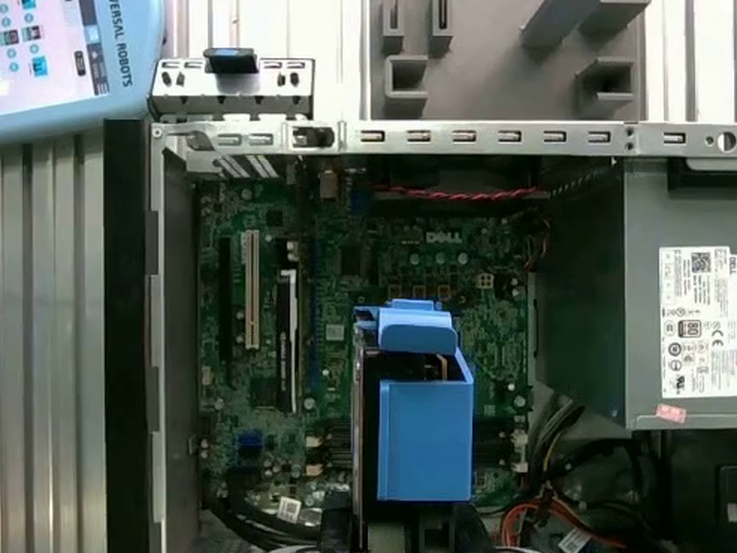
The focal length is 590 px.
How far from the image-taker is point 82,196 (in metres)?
0.45

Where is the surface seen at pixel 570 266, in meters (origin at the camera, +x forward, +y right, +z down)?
(0.381, 0.130, -0.006)

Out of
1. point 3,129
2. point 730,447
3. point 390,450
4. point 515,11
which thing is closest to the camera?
point 390,450

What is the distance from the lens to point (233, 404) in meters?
0.43

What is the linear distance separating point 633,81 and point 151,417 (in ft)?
1.26

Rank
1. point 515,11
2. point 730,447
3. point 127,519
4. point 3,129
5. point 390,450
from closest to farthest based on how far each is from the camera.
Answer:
point 390,450, point 127,519, point 730,447, point 3,129, point 515,11

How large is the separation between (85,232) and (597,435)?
420 millimetres

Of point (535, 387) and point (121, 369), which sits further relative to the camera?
point (535, 387)

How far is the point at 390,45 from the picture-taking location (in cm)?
44.0

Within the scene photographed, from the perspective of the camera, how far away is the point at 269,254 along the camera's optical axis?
0.43 m

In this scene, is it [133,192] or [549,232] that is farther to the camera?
[549,232]

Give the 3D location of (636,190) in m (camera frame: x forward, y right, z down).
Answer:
(0.303, 0.137, -0.044)

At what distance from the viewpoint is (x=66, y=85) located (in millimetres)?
420

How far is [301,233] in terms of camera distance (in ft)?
1.21

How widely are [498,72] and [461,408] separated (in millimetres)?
389

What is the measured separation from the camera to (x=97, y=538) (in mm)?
446

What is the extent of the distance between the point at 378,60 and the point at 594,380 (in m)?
0.28

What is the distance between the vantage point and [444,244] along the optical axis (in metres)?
0.44

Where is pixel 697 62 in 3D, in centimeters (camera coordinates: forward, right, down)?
(46.7, 26.0, -17.0)

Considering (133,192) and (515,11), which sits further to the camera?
(515,11)

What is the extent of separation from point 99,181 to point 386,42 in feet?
0.79

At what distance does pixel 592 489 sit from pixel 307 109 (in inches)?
13.80

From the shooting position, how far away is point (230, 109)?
32.5 centimetres
